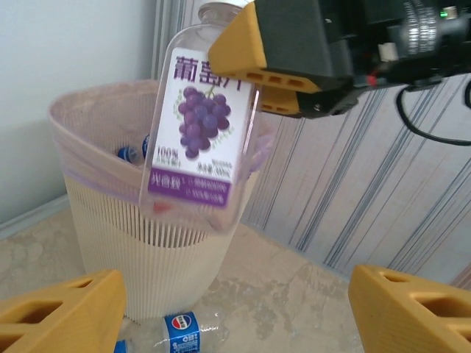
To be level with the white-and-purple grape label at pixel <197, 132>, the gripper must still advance 10 cm.
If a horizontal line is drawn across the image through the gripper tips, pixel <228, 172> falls above it.
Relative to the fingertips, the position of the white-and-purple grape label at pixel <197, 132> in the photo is higher.
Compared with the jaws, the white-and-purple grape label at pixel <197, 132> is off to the left.
